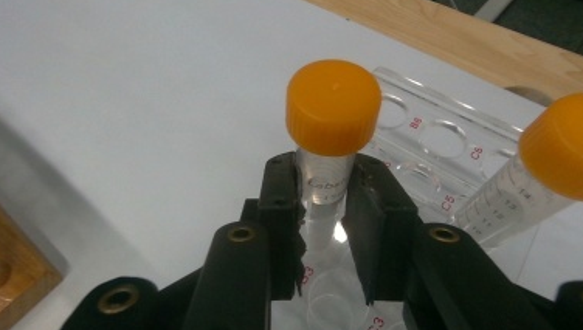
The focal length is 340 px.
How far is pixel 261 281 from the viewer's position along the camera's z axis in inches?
2.30

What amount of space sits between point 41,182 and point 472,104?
284 millimetres

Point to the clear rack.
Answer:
[427,141]

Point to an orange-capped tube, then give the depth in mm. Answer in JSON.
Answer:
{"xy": [334, 107], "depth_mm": 59}

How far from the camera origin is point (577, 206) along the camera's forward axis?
0.19 m

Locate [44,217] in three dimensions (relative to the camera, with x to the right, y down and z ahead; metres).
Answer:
(-0.143, 0.031, 0.193)

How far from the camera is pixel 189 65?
10.16 inches

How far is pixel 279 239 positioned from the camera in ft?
0.25

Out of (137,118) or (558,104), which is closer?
(558,104)

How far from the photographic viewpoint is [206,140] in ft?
0.72

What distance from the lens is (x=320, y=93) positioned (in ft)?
0.20

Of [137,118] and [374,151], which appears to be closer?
[374,151]

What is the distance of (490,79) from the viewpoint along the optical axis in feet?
0.88

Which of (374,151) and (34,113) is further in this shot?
(34,113)

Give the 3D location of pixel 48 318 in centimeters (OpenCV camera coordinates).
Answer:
(-11.9, 7.6, 16.4)

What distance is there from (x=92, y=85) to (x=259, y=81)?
0.13m

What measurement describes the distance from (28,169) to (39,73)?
3.66 inches

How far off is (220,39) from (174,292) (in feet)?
0.80

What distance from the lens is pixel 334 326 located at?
142 mm
